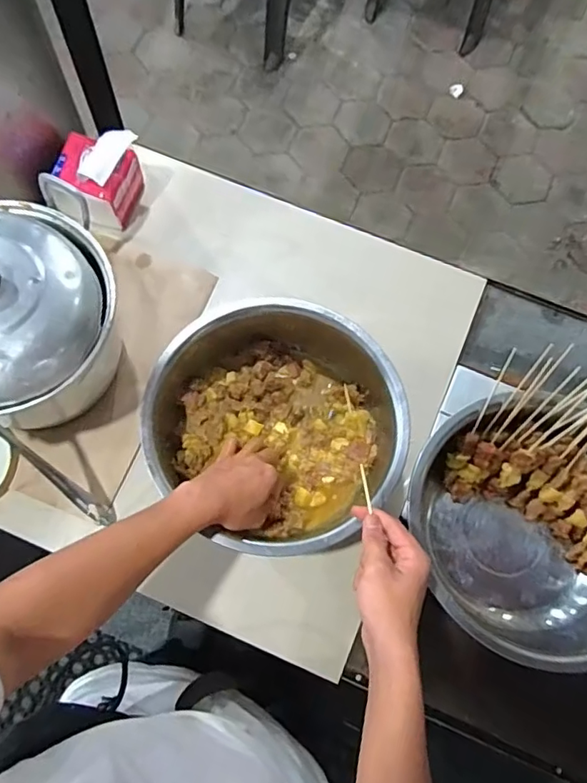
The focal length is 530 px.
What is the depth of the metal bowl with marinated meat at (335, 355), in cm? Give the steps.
Opposite edges: (140, 426), (411, 426)
Actual size ≈ 32.8 cm
Apparent size = 411 - 140 = 271 px
Depth = focal length * actual size / apparent size = 530 * 32.8 / 271 = 64.1 cm
